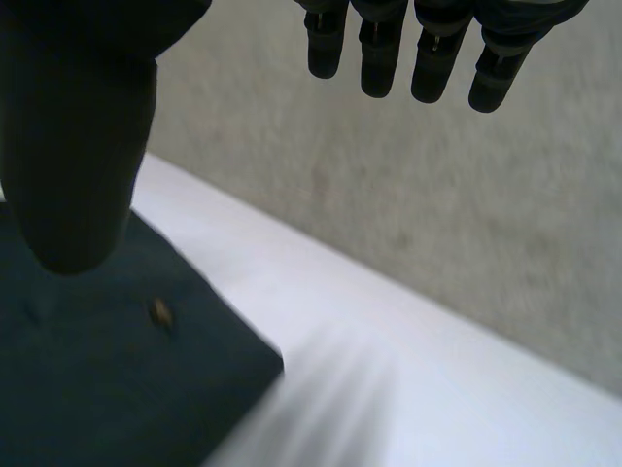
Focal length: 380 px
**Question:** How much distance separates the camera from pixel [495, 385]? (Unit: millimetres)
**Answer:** 463 millimetres

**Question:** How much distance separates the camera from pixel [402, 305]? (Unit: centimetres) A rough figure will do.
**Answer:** 59 centimetres

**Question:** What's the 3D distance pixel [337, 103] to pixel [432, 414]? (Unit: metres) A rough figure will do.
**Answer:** 0.51 metres

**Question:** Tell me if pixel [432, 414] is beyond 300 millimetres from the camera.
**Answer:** Yes

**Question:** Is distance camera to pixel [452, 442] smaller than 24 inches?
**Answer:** Yes

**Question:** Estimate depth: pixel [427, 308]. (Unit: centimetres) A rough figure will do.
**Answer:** 62 centimetres

